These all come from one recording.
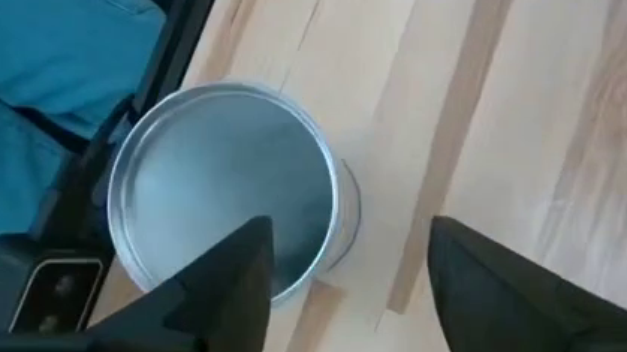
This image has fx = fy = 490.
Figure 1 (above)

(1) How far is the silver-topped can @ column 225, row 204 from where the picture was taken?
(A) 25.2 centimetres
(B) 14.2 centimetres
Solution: (B) 14.2 centimetres
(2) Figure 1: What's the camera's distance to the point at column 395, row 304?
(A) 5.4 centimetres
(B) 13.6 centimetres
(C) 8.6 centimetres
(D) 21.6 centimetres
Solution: (D) 21.6 centimetres
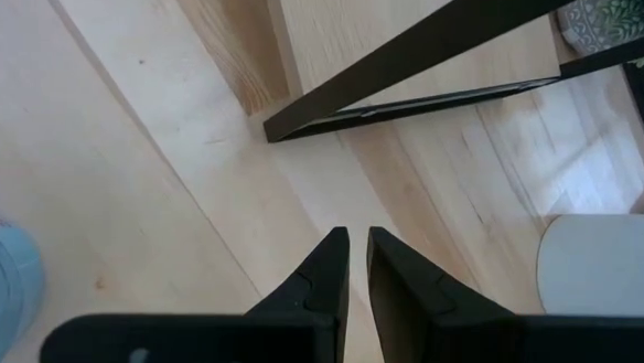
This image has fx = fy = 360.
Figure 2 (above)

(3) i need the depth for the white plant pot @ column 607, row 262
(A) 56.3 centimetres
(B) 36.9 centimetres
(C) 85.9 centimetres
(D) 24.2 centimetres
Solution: (D) 24.2 centimetres
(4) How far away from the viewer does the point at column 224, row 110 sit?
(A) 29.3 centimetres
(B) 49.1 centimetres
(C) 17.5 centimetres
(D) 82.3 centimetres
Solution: (C) 17.5 centimetres
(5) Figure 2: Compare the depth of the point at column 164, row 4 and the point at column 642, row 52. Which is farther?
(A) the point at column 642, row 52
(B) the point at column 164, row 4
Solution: (A) the point at column 642, row 52
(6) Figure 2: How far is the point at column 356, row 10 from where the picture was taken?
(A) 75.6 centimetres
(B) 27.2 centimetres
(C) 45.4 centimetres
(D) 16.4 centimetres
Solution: (D) 16.4 centimetres
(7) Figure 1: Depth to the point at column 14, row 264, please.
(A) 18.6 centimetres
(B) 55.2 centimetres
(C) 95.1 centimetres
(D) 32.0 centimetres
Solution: (A) 18.6 centimetres
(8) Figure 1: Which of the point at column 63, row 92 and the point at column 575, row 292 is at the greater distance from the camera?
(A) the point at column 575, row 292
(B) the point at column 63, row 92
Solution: (B) the point at column 63, row 92
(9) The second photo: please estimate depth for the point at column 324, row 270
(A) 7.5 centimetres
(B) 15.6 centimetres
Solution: (A) 7.5 centimetres
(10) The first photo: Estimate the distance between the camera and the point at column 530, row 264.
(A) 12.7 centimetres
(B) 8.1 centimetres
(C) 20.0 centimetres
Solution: (B) 8.1 centimetres
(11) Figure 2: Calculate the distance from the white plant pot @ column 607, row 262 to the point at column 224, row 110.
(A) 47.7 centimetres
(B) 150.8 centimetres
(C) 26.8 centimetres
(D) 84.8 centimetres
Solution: (C) 26.8 centimetres
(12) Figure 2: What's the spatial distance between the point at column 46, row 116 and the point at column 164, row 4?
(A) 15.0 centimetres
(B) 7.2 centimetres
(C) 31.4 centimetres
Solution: (B) 7.2 centimetres
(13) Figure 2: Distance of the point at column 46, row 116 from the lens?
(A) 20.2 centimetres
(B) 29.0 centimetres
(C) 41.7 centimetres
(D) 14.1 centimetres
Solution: (D) 14.1 centimetres
